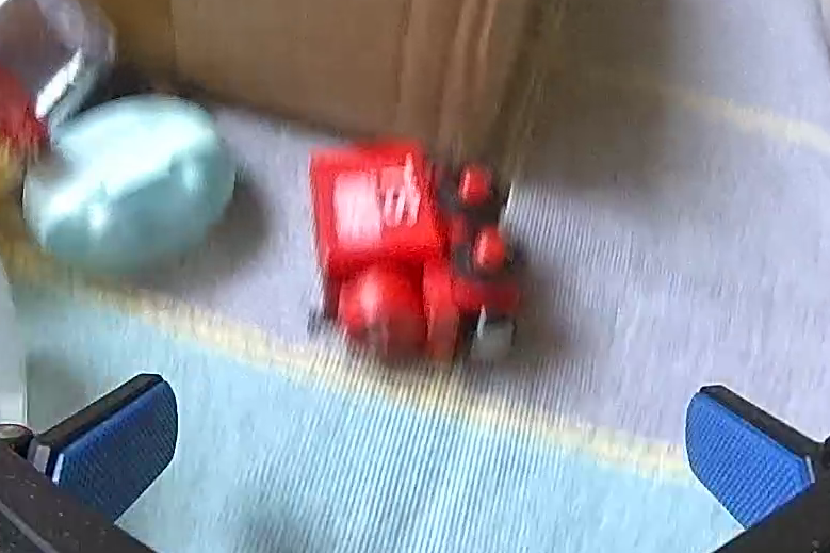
### Any idea how far the red toy train at (417, 263) is from the cardboard box at (298, 3) (m)?
0.08 m

### What's the grasp width for the red toy train at (417, 263) (m)?
0.04 m

